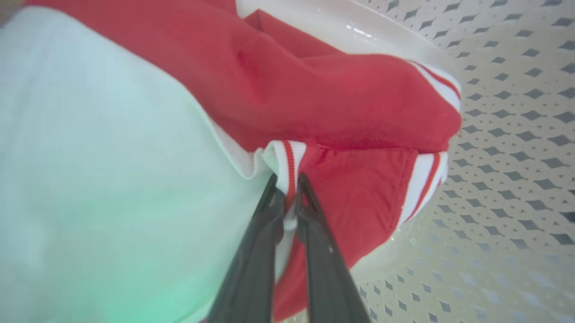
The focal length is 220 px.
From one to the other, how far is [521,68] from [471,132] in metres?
0.044

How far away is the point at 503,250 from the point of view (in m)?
0.121

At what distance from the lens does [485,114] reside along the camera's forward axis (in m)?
0.135

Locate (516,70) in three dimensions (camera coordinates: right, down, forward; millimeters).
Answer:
(132, -58, 117)

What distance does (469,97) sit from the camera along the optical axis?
14.3cm

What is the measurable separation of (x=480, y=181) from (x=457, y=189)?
1.6 centimetres

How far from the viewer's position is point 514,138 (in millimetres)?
122

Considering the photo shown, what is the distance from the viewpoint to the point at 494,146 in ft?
0.432

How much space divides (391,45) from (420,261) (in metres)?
0.160

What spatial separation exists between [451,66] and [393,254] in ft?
0.478

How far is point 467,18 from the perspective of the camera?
11.8 cm

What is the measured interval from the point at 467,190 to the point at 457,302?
0.073 m

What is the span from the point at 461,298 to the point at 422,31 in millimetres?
173

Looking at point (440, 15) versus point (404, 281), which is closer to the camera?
point (440, 15)

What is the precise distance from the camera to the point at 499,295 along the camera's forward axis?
116 mm

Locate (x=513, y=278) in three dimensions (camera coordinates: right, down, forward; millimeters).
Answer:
(126, 61, 113)

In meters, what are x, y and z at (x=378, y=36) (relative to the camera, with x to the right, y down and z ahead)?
(0.062, -0.093, 0.145)

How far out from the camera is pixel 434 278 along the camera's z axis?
14.7cm

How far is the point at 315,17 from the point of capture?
0.451ft

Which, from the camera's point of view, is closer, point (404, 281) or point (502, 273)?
point (502, 273)
